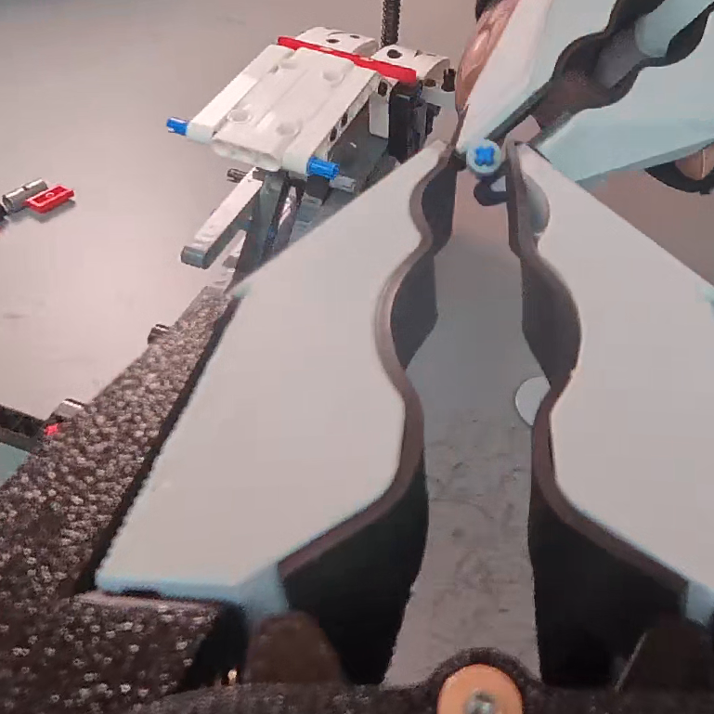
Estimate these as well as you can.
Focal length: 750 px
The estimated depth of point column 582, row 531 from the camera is 0.07m.
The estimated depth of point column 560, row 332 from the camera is 0.10m.
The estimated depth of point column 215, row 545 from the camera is 0.07m.
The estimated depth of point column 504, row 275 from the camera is 0.31m.
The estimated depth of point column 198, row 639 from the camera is 0.07m.
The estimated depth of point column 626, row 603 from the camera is 0.07m.
